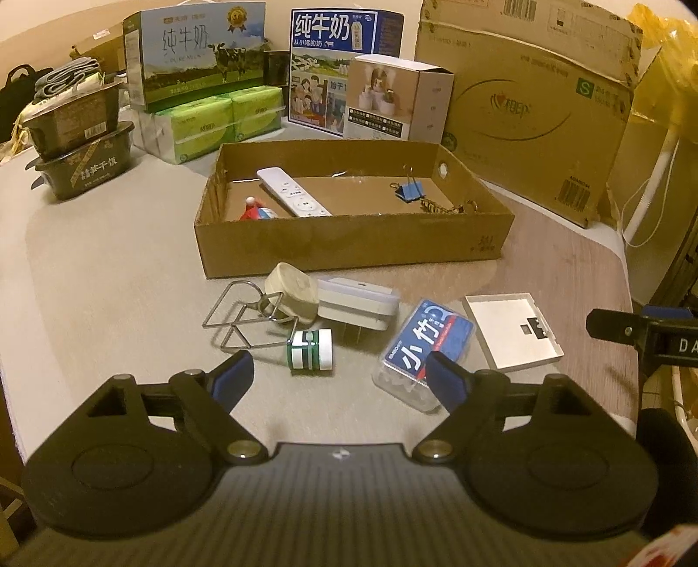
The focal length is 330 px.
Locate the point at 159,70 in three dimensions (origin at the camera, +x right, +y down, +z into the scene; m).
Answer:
(-0.313, -0.356, 0.413)

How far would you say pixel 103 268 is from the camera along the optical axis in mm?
299

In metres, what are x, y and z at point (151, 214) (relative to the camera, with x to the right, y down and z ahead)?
(-0.256, -0.083, 0.380)

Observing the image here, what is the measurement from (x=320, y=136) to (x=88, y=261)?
0.494m

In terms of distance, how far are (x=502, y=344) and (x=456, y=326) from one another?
0.225 ft

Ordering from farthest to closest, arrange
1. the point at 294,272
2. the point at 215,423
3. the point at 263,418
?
the point at 294,272 → the point at 263,418 → the point at 215,423

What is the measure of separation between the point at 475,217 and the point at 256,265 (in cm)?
22.6

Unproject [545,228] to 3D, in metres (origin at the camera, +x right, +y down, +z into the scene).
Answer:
(0.324, -0.076, 0.438)

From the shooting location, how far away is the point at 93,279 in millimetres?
285

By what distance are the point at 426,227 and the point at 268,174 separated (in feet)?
0.773

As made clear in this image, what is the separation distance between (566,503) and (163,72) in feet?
2.143

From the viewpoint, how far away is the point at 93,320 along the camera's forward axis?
24.6cm

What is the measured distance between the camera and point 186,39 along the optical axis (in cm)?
41.3

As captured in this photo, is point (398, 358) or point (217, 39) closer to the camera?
point (398, 358)

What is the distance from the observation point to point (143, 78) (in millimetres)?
403

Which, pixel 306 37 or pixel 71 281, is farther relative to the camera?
pixel 306 37

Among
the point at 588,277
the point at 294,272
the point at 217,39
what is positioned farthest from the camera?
the point at 217,39

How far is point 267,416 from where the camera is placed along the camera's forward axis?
210 mm

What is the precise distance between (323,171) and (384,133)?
0.120 m

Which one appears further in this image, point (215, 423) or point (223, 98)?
point (223, 98)

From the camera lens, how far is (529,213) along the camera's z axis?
0.469 metres

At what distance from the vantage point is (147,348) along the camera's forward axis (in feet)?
0.775

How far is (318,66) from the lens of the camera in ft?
1.852
